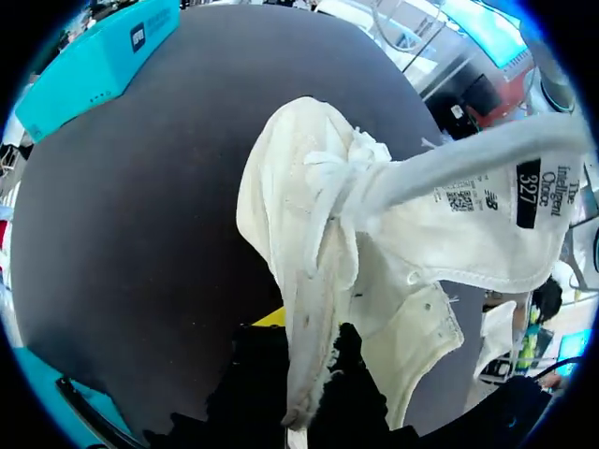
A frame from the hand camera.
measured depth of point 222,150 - 7 in.
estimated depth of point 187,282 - 6 in.
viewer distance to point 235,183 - 7 in.
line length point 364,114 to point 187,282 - 13 in.
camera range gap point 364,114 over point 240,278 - 4 in.
